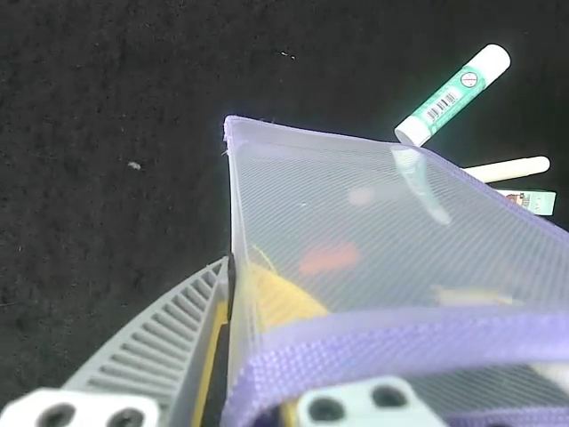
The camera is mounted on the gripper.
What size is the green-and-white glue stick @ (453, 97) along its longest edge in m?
0.087m.
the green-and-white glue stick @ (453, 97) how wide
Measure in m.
0.020m.
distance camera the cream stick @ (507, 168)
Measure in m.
0.276m.
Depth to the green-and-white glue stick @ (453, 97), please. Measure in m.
0.266m.
